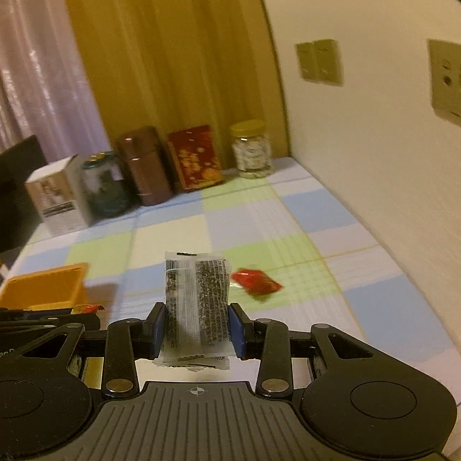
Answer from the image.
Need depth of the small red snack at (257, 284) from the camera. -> 355 mm.
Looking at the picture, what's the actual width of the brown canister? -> 88 mm.
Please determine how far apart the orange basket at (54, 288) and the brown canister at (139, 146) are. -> 383 mm.
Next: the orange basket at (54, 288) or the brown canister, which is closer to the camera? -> The orange basket.
